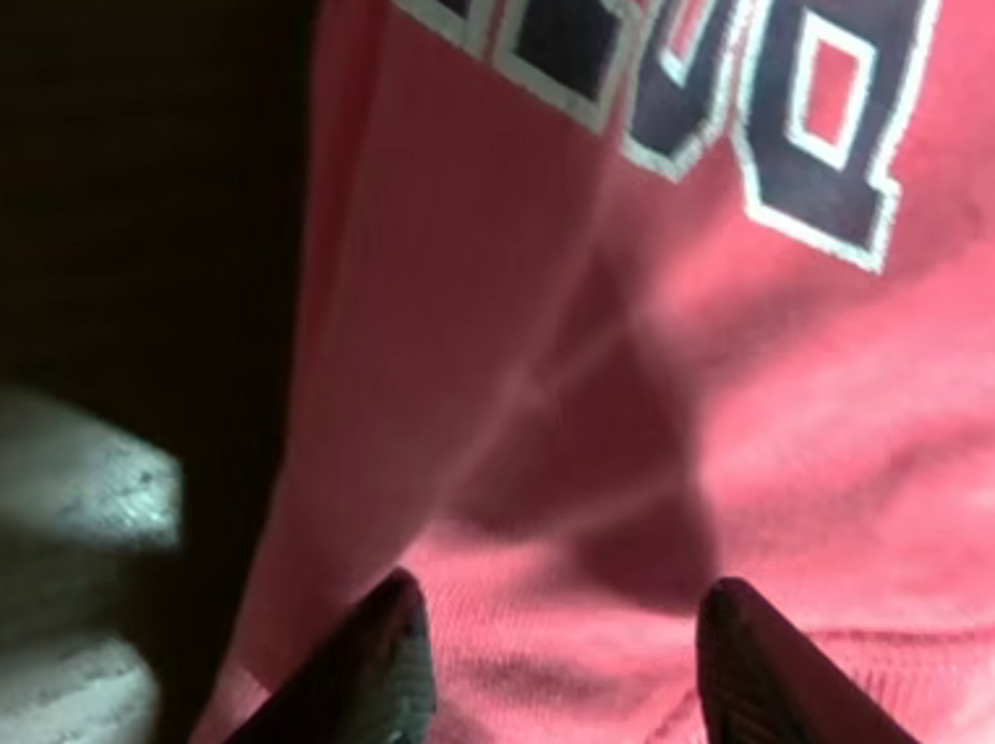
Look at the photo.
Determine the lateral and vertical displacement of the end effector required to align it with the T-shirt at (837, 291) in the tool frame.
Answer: right 4 cm, up 2 cm
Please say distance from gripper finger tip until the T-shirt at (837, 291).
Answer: 6 cm
